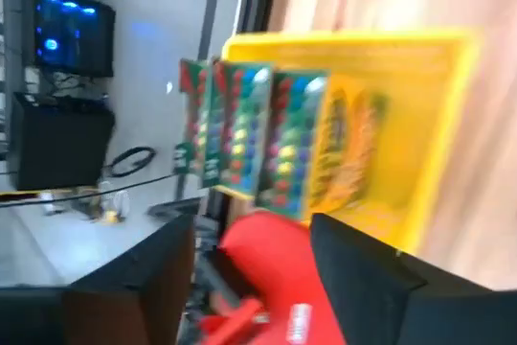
Query: wrist view, fingers at the yellow bin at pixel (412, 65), up or down?
Result: Up.
Query: To get my fingers lined up with the yellow bin, which way and how far do I move sideways in inches?
Result: 4.1in right.
Query: What's the depth of the yellow bin in this frame in inches?
Result: 7.5in.
